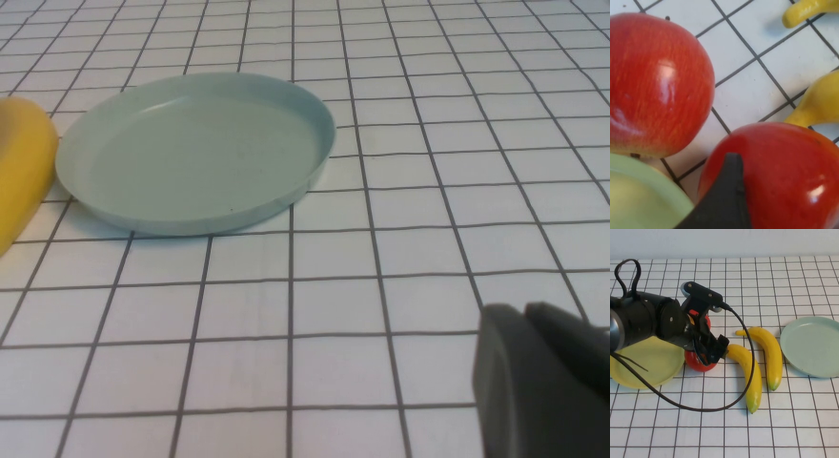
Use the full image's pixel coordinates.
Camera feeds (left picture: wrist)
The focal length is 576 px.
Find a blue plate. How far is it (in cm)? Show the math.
Position in the image: (190, 154)
Endpoints: (55, 161), (331, 147)
Size in pixels = √((331 - 55)² + (161 - 147)²) = 276 px
Actual size ≈ 19.1 cm
Depth = focal length × actual size / size in pixels = 576 × 19.1 / 276 = 39.9 cm
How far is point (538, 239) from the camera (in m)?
0.35
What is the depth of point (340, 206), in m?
0.38
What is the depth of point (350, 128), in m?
0.46
